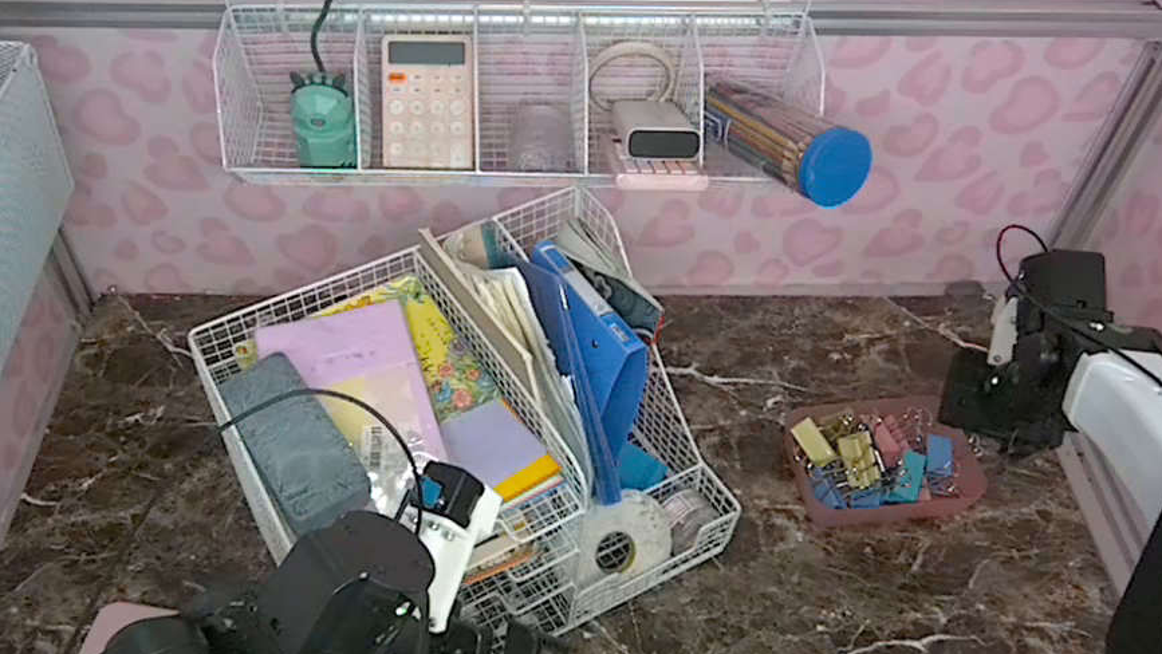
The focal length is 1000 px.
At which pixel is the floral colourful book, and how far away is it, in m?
(452, 375), 0.881 m
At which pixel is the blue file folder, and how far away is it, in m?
(601, 359), 0.895 m
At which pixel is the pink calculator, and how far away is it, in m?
(426, 81), 0.963 m
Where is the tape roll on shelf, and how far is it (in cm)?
(617, 48), 97.2 cm
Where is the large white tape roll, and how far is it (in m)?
(648, 528), 0.949 m
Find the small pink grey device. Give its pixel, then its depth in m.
(656, 144), 0.908 m
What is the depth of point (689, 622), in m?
0.957
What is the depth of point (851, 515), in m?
1.023
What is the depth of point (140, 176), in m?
1.134
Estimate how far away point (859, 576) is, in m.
0.988
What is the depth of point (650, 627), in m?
0.952
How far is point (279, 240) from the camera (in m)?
1.204
